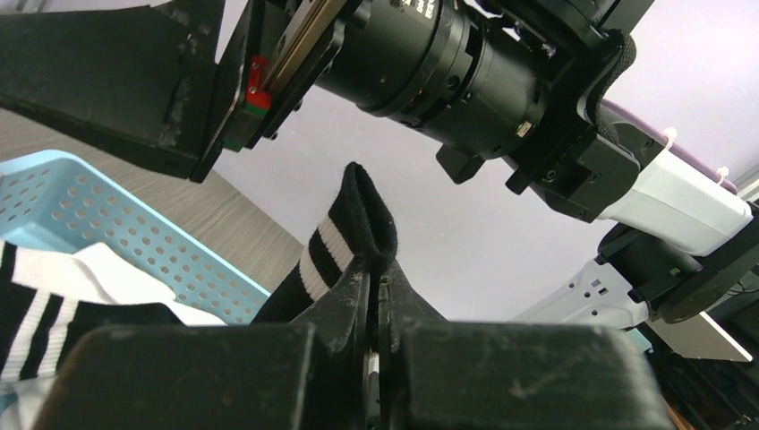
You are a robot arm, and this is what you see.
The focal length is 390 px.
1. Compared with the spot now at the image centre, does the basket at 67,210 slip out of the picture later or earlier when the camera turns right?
Earlier.
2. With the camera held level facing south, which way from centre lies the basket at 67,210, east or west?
East.
